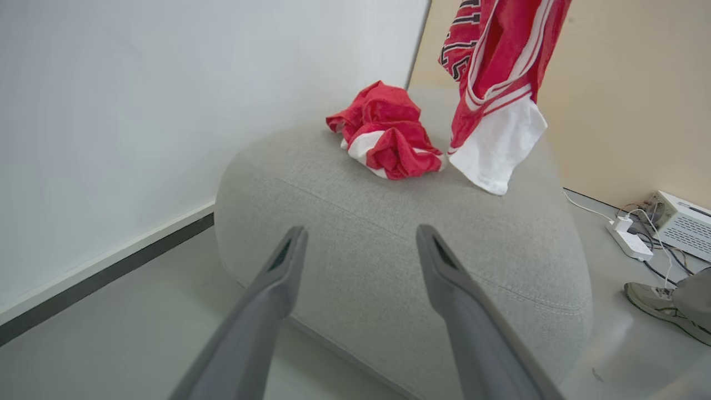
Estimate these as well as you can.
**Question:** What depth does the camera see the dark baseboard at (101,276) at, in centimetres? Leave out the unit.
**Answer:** 50.7

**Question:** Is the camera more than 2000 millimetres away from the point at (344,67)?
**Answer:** Nope

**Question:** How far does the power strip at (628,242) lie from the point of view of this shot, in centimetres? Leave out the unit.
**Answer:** 98.1

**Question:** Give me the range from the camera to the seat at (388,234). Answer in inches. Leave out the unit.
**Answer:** 12.9

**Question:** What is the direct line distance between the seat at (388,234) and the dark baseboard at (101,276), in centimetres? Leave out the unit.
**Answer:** 57.7

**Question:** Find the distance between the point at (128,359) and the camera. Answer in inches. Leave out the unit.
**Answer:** 16.7

